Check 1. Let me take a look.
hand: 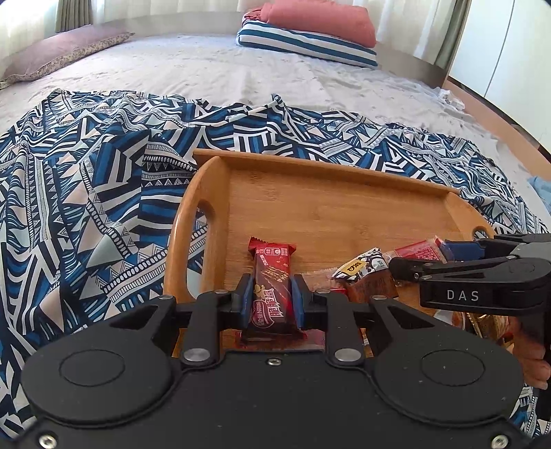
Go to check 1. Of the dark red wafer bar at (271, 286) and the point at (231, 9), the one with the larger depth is the point at (231, 9).
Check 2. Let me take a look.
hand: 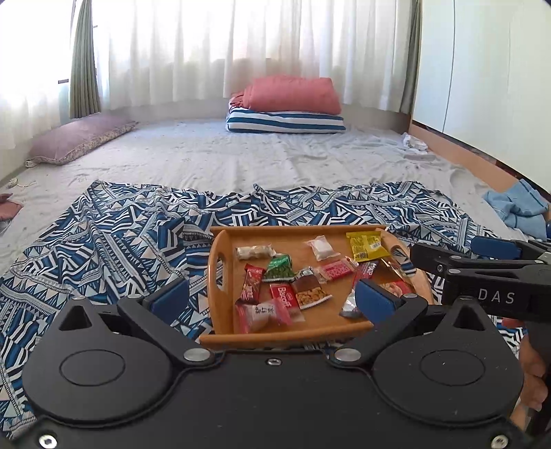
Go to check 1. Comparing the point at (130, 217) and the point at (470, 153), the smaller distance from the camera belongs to the point at (130, 217).
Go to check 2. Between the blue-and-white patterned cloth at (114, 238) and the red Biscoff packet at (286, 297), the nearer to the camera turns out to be the red Biscoff packet.
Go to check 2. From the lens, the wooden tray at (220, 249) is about 42.6 cm away.
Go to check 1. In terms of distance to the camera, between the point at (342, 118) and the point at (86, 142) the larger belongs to the point at (342, 118).
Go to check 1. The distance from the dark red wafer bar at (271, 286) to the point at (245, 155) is 14.8 cm.
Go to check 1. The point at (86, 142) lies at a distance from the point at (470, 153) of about 80.0 cm.
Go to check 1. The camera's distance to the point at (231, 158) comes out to 25.8 cm.
